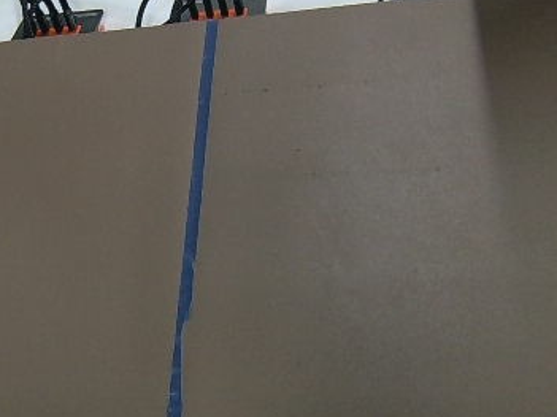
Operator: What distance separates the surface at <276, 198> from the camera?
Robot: Approximately 53.9 centimetres.
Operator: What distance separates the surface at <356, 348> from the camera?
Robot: Approximately 47.9 centimetres.
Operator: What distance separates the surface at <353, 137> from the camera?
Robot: Approximately 55.7 centimetres.
